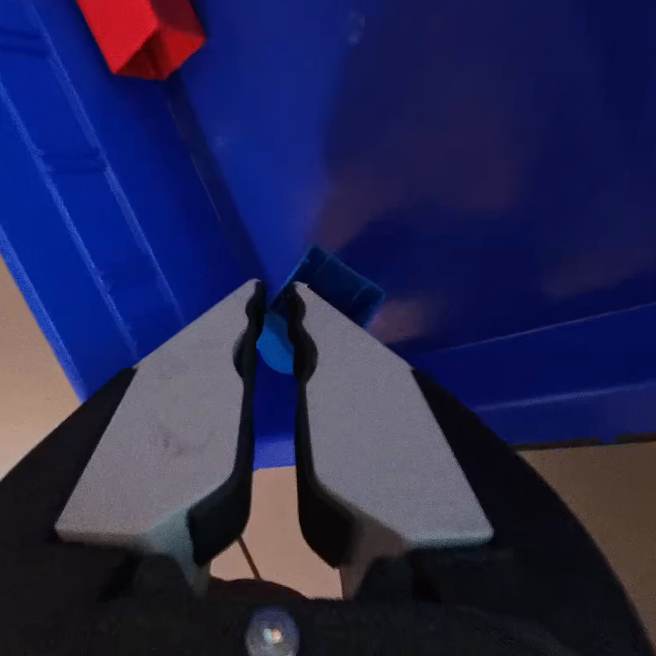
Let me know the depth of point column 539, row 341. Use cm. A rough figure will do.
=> ~17 centimeters.
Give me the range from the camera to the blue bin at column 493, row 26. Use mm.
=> ~153 millimeters.
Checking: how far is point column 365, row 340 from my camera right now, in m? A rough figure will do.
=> ~0.11 meters.
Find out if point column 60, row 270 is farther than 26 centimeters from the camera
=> No.
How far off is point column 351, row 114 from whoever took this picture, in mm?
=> ~177 millimeters.
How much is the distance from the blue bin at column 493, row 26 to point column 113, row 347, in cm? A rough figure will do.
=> ~17 centimeters.
